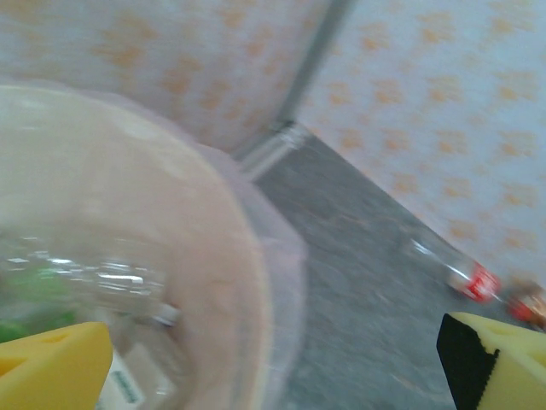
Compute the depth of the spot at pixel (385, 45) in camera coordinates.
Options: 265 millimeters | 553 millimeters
553 millimeters
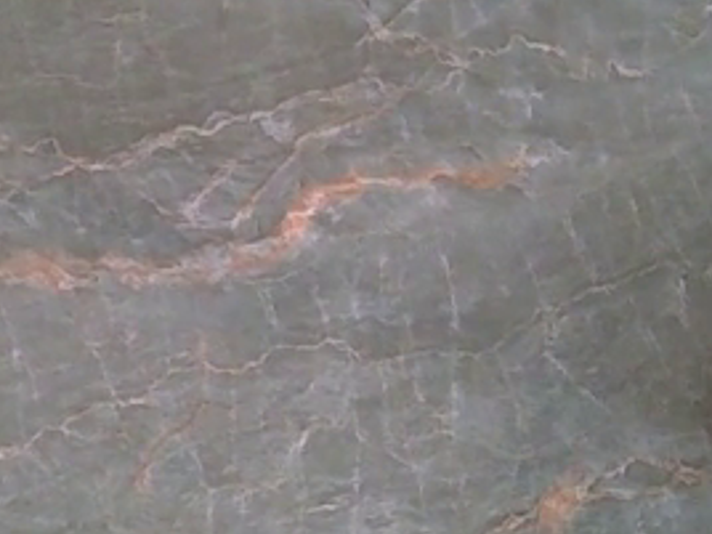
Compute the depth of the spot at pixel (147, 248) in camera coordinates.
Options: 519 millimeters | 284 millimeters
284 millimeters
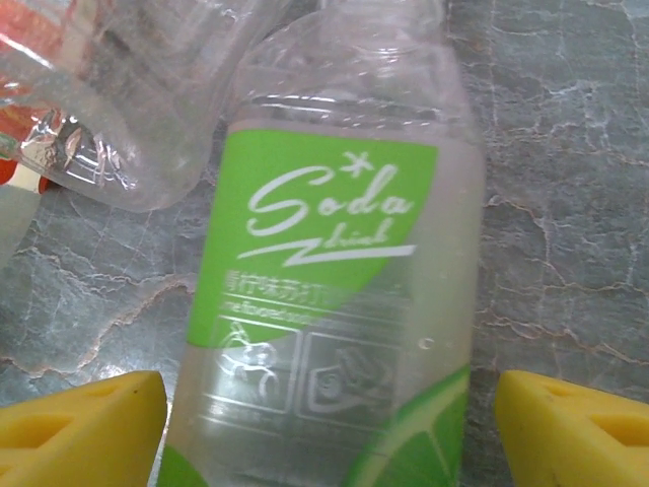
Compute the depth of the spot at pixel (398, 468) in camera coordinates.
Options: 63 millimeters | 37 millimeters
63 millimeters
